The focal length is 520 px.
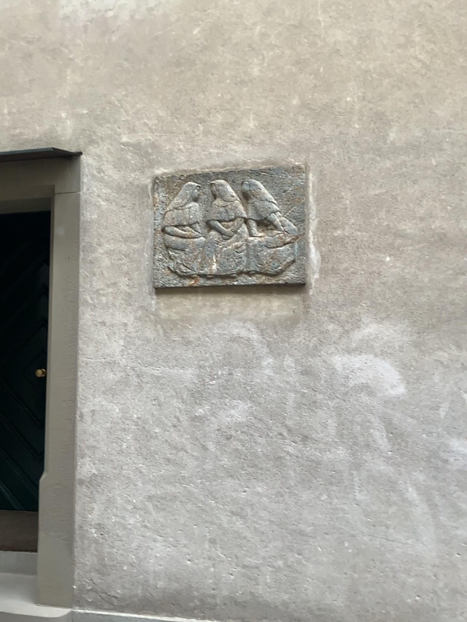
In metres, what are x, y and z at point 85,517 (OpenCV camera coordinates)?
(-0.74, 1.08, 2.61)

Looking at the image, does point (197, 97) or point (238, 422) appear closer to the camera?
point (238, 422)

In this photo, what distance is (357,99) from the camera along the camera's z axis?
252 centimetres

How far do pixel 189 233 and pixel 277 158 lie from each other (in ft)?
1.89

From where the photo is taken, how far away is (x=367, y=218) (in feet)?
8.08

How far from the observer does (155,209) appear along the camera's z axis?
2643 mm

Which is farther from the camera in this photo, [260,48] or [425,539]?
[260,48]

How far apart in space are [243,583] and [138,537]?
55 cm

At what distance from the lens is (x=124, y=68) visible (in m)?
2.80

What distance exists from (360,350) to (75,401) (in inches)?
57.2

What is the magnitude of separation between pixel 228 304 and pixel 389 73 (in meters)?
1.36

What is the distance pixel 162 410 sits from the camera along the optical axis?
258 cm

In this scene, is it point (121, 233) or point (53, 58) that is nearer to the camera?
point (121, 233)

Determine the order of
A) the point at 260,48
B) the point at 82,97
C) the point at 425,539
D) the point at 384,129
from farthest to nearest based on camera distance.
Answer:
the point at 82,97 → the point at 260,48 → the point at 384,129 → the point at 425,539

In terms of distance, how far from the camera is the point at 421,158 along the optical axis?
2438 mm

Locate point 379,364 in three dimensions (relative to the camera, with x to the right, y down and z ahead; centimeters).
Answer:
(68, 28, 239)

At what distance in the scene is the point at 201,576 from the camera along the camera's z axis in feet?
8.10

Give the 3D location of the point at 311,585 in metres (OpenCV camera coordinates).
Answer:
(0.36, 1.29, 2.36)

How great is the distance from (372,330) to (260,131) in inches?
44.8

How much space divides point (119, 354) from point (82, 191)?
2.94 ft

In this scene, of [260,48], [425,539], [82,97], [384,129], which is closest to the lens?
[425,539]

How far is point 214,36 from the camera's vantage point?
2701mm

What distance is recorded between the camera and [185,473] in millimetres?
2529
